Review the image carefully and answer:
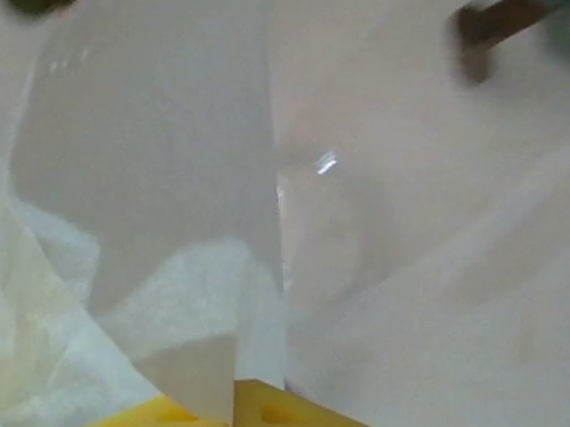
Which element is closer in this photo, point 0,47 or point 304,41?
point 304,41

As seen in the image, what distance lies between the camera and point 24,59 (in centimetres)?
50.9

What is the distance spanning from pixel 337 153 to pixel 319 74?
0.052m

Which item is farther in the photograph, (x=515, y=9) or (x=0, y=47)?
(x=0, y=47)

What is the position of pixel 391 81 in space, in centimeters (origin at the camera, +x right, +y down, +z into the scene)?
(6.2, -7.8, 39.2)

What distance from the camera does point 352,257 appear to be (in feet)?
1.295

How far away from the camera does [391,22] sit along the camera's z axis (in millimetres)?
394

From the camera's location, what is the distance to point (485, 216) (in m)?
0.368

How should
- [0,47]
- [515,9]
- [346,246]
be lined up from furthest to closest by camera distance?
[0,47]
[346,246]
[515,9]

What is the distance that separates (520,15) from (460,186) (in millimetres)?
111

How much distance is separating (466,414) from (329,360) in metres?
0.080

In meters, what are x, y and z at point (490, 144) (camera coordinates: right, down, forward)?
(0.111, -0.038, 0.369)

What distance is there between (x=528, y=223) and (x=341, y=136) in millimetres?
116

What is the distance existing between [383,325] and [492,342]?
0.191 ft

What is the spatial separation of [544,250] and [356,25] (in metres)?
0.168

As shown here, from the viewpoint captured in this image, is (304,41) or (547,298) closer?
(547,298)

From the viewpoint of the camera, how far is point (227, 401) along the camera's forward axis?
8.2 centimetres

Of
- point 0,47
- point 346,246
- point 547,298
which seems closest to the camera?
point 547,298

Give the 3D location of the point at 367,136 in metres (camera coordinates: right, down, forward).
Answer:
(0.049, -0.046, 0.396)

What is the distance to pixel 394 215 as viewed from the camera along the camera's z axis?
0.387 meters

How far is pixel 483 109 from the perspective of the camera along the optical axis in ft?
1.218

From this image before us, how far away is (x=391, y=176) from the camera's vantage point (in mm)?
389

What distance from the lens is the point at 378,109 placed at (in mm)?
394
